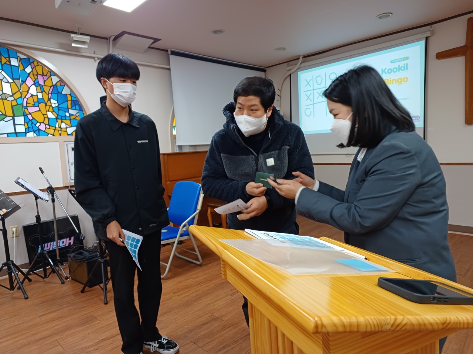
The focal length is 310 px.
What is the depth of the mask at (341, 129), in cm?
109.0
